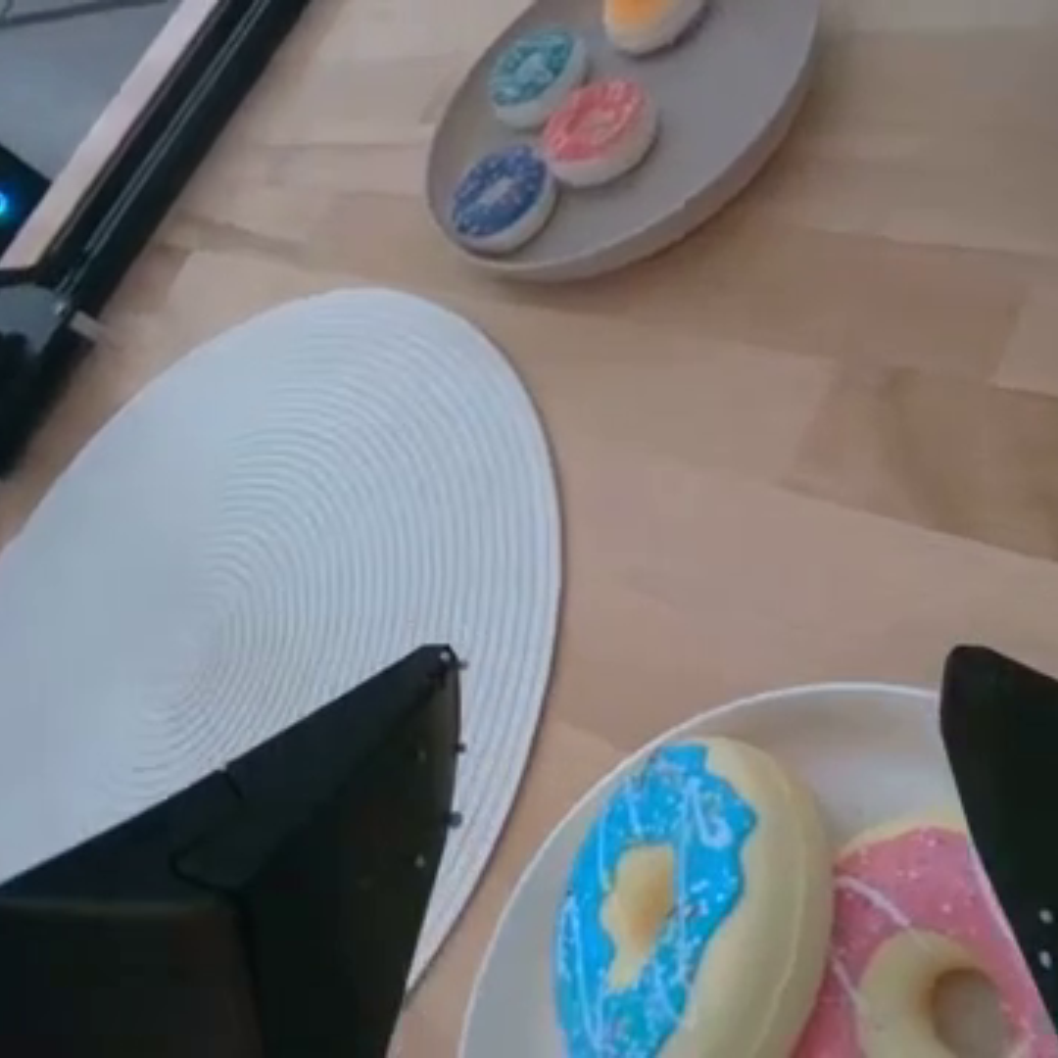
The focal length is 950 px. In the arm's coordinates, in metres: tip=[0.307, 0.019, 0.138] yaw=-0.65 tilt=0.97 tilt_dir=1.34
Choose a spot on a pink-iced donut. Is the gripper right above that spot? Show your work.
Pink-iced donut: pixel (938, 971)
Where the gripper would land: (1006, 869)
Error right in the picture ~ -0.013 m
Error up in the picture ~ -0.022 m
Picture right, in the arm's axes = (cos(yaw), sin(yaw)) = (cos(-0.65), sin(-0.65)) = (0.796, -0.605)
Picture up, in the arm's axes = (-sin(yaw), cos(yaw)) = (0.605, 0.796)
Move = error right * picture right + error up * picture up = -0.013 * (0.796, -0.605) + (-0.022) * (0.605, 0.796) = (-0.024, -0.010) m
Goal = tip + move = (0.307, 0.019) + (-0.024, -0.010) = (0.283, 0.009) m
Length of the move = sqrt((-0.024)**2 + (-0.010)**2) = 0.026 m
Lined up (within 0.02 m)? 0.026 >= 0.02, so no
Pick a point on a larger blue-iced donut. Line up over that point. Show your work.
Larger blue-iced donut: pixel (662, 865)
Where the gripper would land: (1006, 869)
Error right in the picture ~ -0.066 m
Error up in the picture ~ 0.000 m
Picture right, in the arm's axes = (cos(yaw), sin(yaw)) = (cos(-0.65), sin(-0.65)) = (0.796, -0.605)
Picture up, in the arm's axes = (-sin(yaw), cos(yaw)) = (0.605, 0.796)
Move = error right * picture right + error up * picture up = -0.066 * (0.796, -0.605) + 0.000 * (0.605, 0.796) = (-0.053, 0.040) m
Goal = tip + move = (0.307, 0.019) + (-0.053, 0.040) = (0.254, 0.059) m
Length of the move = sqrt((-0.053)**2 + 0.040**2) = 0.066 m
Lined up before moving (within 0.02 m)? 0.066 >= 0.02, so no
